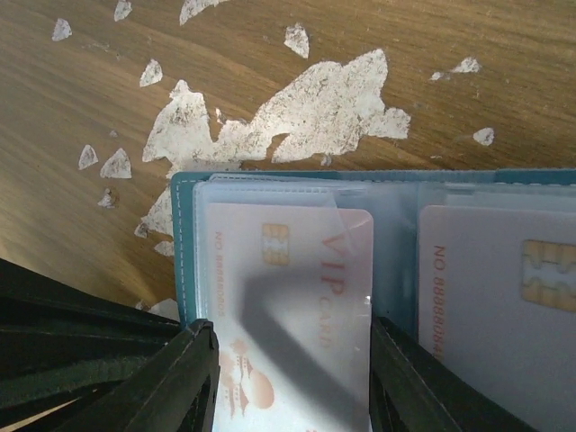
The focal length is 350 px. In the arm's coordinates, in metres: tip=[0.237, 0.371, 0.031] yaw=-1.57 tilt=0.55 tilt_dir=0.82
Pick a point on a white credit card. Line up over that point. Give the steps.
White credit card: pixel (497, 296)
Going straight down, the gripper lands at: (292, 337)
Error right in the image ≈ 0.048 m
Error up in the image ≈ 0.018 m
Image right, in the arm's axes = (cos(yaw), sin(yaw)) = (cos(-1.57), sin(-1.57)) = (0.001, -1.000)
Image up, in the arm's axes = (-sin(yaw), cos(yaw)) = (1.000, 0.001)
Move = error right × image right + error up × image up = 0.048 × (0.001, -1.000) + 0.018 × (1.000, 0.001) = (0.018, -0.048) m
New position = tip + move = (0.237, 0.371) + (0.018, -0.048) = (0.255, 0.323) m
Distance to move = √(0.018² + (-0.048)²) = 0.051 m
Lined up already (within 0.02 m)? 0.051 ≥ 0.02, so no
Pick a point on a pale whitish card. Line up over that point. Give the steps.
Pale whitish card: pixel (289, 269)
Going straight down, the gripper lands at: (292, 337)
Error right in the image ≈ 0.000 m
Error up in the image ≈ 0.019 m
Image right, in the arm's axes = (cos(yaw), sin(yaw)) = (cos(-1.57), sin(-1.57)) = (0.001, -1.000)
Image up, in the arm's axes = (-sin(yaw), cos(yaw)) = (1.000, 0.001)
Move = error right × image right + error up × image up = 0.000 × (0.001, -1.000) + 0.019 × (1.000, 0.001) = (0.019, 0.000) m
New position = tip + move = (0.237, 0.371) + (0.019, 0.000) = (0.256, 0.371) m
Distance to move = √(0.019² + 0.000²) = 0.019 m
Lined up already (within 0.02 m)? 0.019 < 0.02, so yes
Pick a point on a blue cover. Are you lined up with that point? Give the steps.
Blue cover: pixel (184, 180)
Going straight down, the gripper lands at: (292, 337)
Error right in the image ≈ -0.040 m
Error up in the image ≈ 0.043 m
Image right, in the arm's axes = (cos(yaw), sin(yaw)) = (cos(-1.57), sin(-1.57)) = (0.001, -1.000)
Image up, in the arm's axes = (-sin(yaw), cos(yaw)) = (1.000, 0.001)
Move = error right × image right + error up × image up = -0.040 × (0.001, -1.000) + 0.043 × (1.000, 0.001) = (0.043, 0.040) m
New position = tip + move = (0.237, 0.371) + (0.043, 0.040) = (0.280, 0.411) m
Distance to move = √(0.043² + 0.040²) = 0.059 m
Lined up (within 0.02 m)? 0.059 ≥ 0.02, so no
